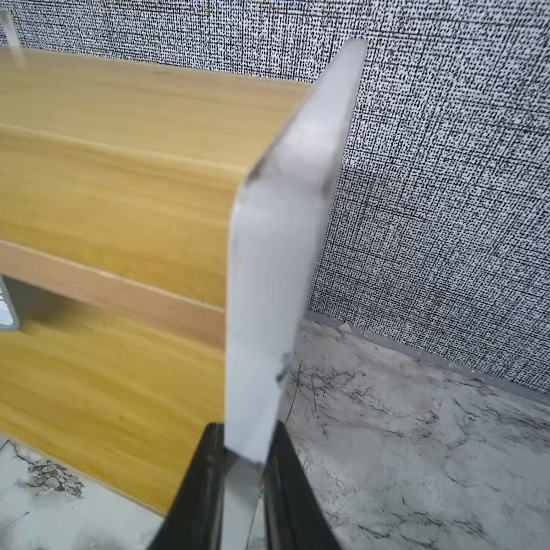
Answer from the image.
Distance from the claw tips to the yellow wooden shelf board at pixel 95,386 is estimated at 194 millimeters.
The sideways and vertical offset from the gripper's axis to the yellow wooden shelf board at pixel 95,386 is 120 millimeters left and 100 millimeters down.
